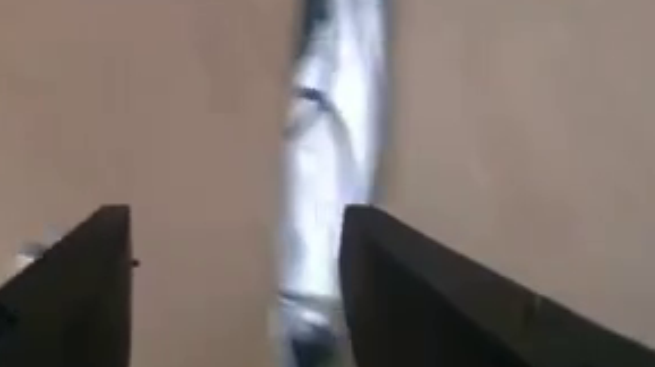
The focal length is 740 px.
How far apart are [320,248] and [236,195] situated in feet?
0.07

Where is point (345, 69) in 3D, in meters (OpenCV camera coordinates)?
(0.003, -0.025, 0.166)

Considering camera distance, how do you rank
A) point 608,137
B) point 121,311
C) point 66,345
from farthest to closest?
point 608,137 → point 121,311 → point 66,345

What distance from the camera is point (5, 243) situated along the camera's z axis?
0.529 feet

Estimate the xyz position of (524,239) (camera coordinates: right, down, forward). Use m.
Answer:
(0.037, 0.010, 0.158)

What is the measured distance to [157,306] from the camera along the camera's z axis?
0.16 m

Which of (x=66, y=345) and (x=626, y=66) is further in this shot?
(x=626, y=66)

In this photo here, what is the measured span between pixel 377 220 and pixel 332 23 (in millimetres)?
77

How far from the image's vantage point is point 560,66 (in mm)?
164

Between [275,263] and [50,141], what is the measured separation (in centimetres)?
6.0

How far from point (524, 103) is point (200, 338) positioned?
0.273 feet

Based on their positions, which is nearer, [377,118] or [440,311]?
[440,311]

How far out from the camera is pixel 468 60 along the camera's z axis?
165mm

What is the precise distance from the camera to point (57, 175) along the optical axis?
0.16 m

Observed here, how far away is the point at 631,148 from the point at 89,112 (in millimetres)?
115

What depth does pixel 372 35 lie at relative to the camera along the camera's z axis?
0.549 feet

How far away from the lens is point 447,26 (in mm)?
167

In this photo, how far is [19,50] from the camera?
6.71 inches

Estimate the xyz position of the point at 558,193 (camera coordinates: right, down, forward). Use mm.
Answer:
(44, 2, 159)

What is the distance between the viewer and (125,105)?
0.17 metres

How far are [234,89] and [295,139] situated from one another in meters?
0.02

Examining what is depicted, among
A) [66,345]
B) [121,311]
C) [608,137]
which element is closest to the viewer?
[66,345]

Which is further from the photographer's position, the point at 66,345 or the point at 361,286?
the point at 361,286
